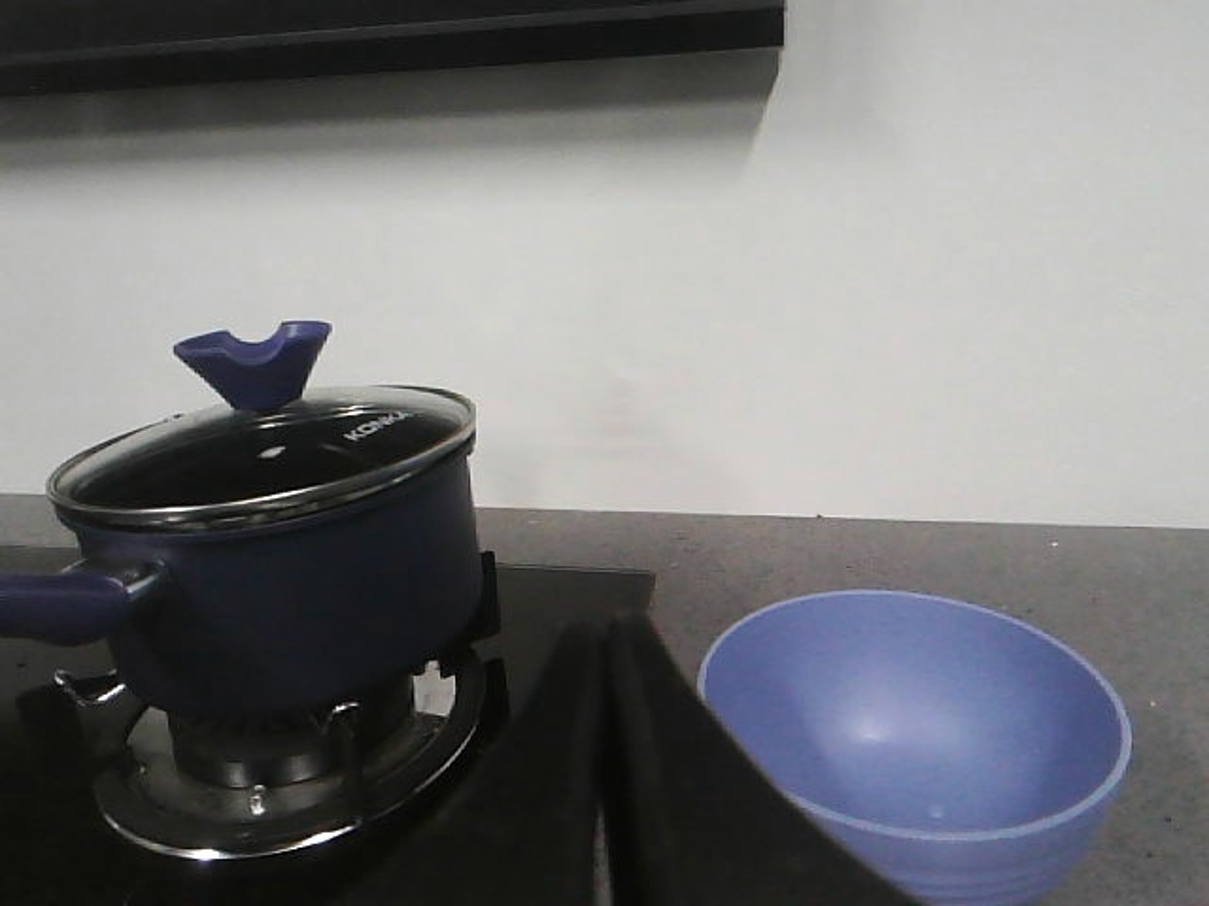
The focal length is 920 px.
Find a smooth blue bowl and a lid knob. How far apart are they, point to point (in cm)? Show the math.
Smooth blue bowl: pixel (937, 731), depth ≈ 40.7 cm
Lid knob: pixel (261, 376), depth ≈ 38.1 cm
Gap across the image ≈ 32.5 cm
Depth gap = 40.7 - 38.1 = 2.6 cm
Total distance = √(gap across the image² + depth gap²) = √(32.5² + 2.6²) = 32.6 cm
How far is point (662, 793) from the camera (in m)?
0.075
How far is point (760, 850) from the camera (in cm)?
6.7
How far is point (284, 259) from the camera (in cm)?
65.8
